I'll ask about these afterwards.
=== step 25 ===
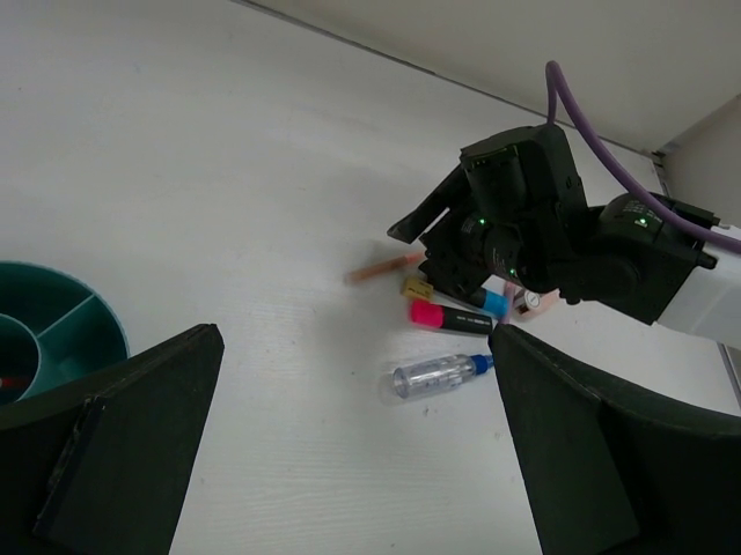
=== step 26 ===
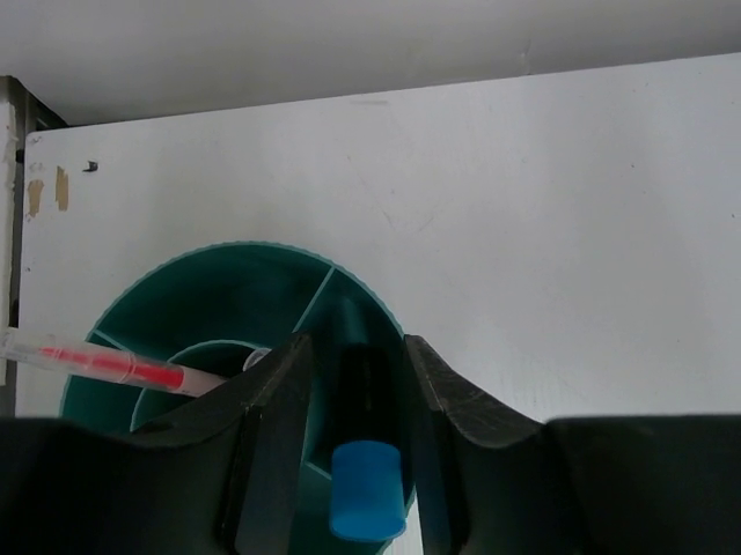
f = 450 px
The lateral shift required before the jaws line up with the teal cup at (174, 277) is 85mm to the left.
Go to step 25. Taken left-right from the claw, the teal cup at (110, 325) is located 174mm to the left.
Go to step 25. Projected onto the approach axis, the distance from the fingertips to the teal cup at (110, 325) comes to 91mm.
